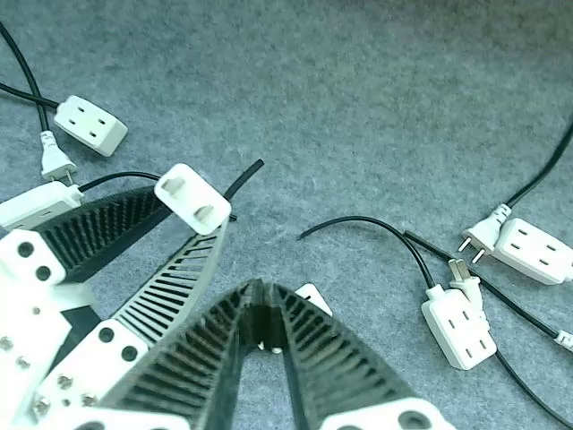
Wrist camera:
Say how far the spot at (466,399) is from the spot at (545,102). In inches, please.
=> around 9.7 in
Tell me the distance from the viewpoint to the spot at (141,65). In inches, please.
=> around 13.7 in
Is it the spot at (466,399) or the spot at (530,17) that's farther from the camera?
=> the spot at (530,17)
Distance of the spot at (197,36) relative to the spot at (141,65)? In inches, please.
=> around 2.1 in
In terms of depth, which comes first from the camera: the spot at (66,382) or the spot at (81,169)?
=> the spot at (66,382)
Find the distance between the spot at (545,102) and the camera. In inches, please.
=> around 13.3 in
